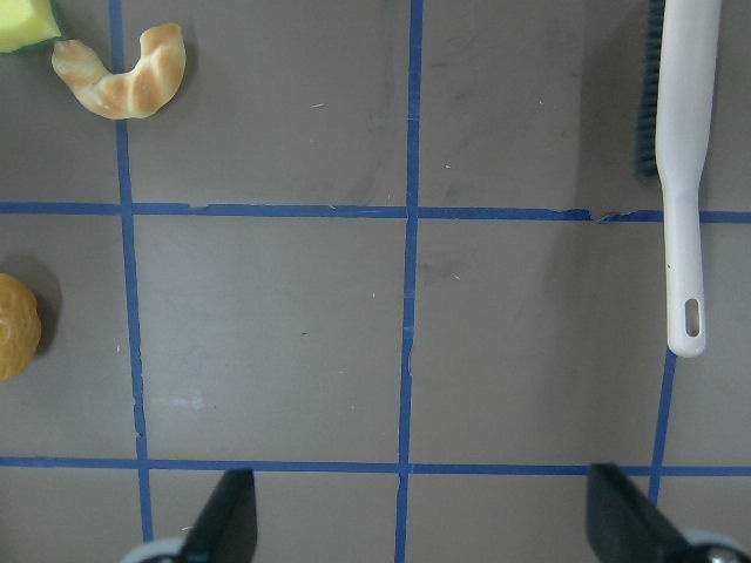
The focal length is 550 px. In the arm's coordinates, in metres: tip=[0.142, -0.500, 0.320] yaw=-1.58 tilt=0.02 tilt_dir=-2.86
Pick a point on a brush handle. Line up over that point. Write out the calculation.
Brush handle: at (692, 20)
Where the gripper would land: (392, 304)
Error right in the picture ≈ 0.220 m
Error up in the picture ≈ 0.211 m
Picture right, in the arm's axes = (cos(yaw), sin(yaw)) = (cos(-1.58), sin(-1.58)) = (-0.009, -1.000)
Picture up, in the arm's axes = (-sin(yaw), cos(yaw)) = (1.000, -0.009)
Move = error right × picture right + error up × picture up = 0.220 × (-0.009, -1.000) + 0.211 × (1.000, -0.009) = (0.209, -0.222) m
Goal = tip + move = (0.142, -0.500) + (0.209, -0.222) = (0.351, -0.722) m
Distance to move = √(0.209² + (-0.222)²) = 0.305 m
Lined up already (within 0.02 m)? 0.305 ≥ 0.02, so no
